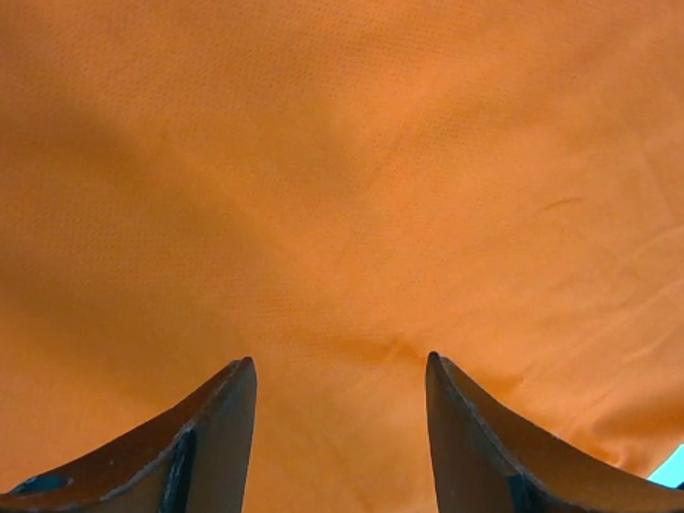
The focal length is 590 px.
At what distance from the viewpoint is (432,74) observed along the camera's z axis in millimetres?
185

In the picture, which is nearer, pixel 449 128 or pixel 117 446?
pixel 117 446

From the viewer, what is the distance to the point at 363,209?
195 mm

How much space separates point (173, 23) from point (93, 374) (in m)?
0.104

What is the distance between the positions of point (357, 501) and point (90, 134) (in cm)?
18.9

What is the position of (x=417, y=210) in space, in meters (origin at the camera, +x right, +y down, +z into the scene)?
(0.026, -0.016, 0.204)

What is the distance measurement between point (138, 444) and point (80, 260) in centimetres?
9.0

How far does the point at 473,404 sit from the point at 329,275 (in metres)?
0.100

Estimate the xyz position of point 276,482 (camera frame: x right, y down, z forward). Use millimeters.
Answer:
(-26, 90, 228)

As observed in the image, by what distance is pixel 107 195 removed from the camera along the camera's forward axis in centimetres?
15.9

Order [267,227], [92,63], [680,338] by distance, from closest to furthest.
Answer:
[92,63] → [267,227] → [680,338]

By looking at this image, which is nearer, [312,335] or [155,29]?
[155,29]

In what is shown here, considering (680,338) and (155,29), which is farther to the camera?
(680,338)

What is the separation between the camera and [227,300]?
0.188 m

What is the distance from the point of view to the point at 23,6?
137 millimetres

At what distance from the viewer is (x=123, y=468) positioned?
0.078m

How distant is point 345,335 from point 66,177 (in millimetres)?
106

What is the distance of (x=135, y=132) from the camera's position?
15.6cm

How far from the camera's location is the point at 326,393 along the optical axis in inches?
8.67

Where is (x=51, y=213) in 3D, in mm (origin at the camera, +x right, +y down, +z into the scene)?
(-77, -11, 155)

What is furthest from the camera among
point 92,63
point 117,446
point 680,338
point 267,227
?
point 680,338

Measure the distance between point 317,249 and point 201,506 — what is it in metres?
0.112

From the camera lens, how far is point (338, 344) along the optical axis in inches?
8.39
